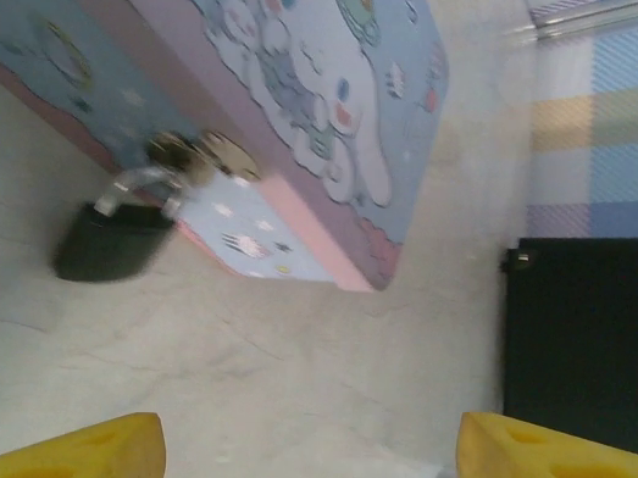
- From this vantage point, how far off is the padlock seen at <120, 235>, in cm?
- 14.4 centimetres
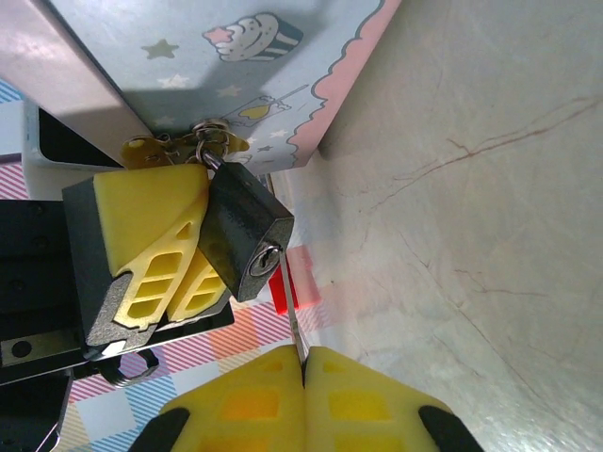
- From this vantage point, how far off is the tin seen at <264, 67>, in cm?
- 9.0 centimetres
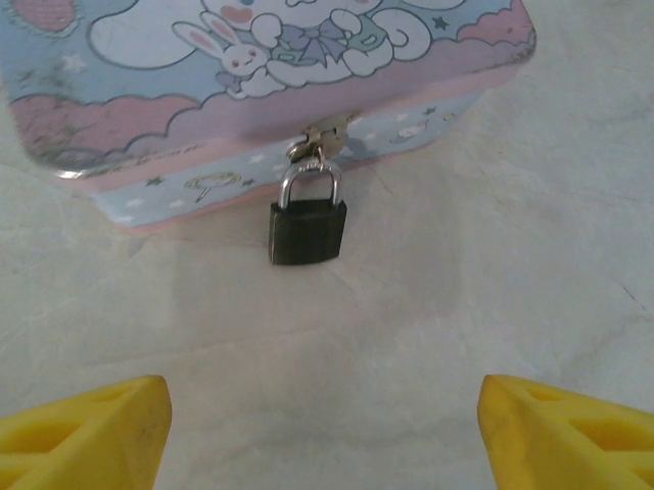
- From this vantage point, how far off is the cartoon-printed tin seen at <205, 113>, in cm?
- 11.5 centimetres
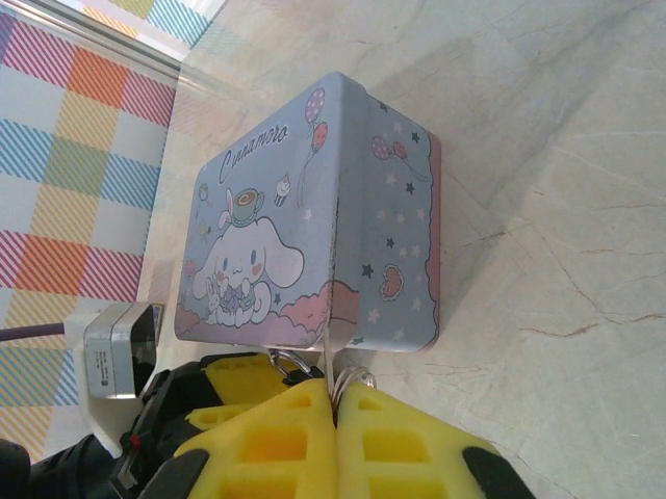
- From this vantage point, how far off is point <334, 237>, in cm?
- 15.9 centimetres
